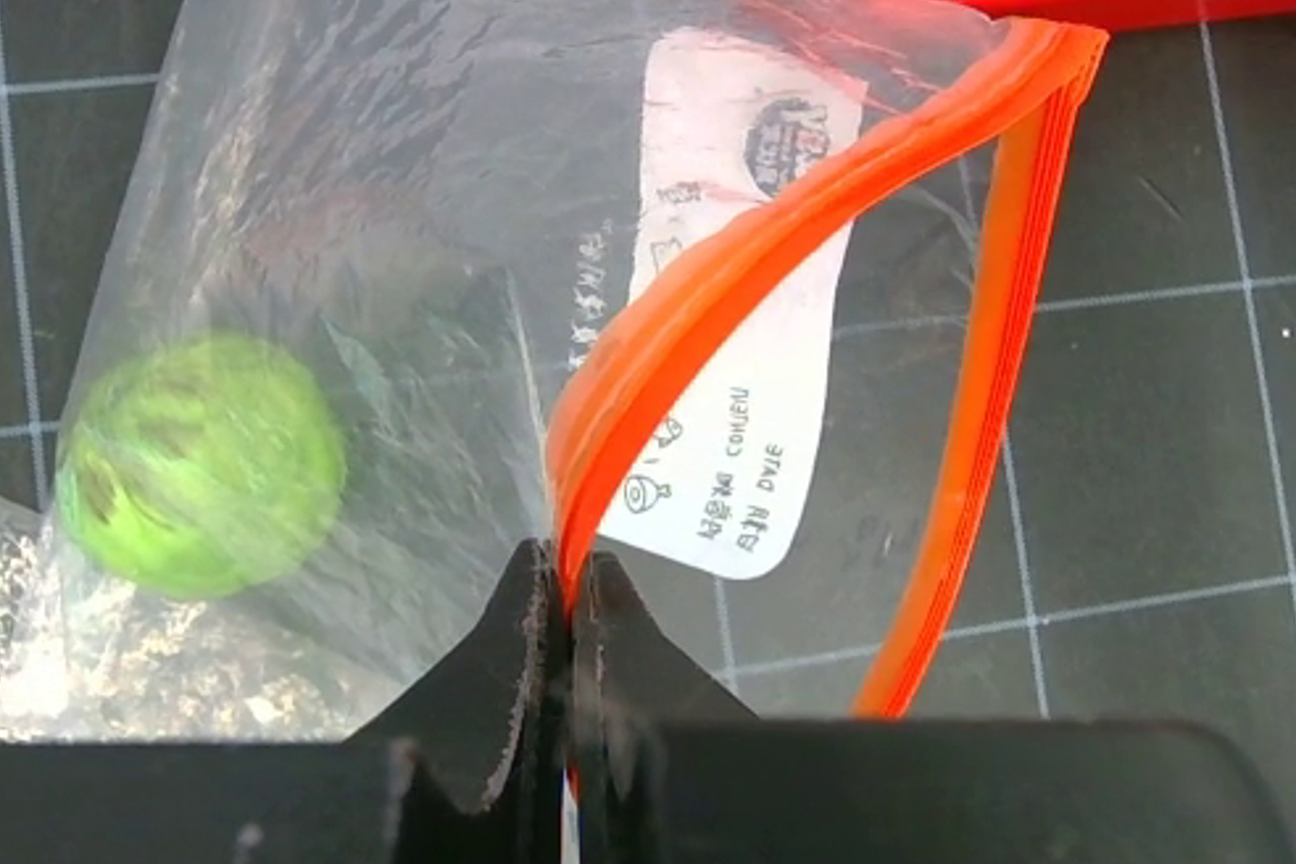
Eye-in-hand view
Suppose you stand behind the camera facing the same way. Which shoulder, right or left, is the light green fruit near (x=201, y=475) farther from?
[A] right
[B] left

[A]

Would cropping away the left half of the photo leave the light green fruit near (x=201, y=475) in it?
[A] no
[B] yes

[A]

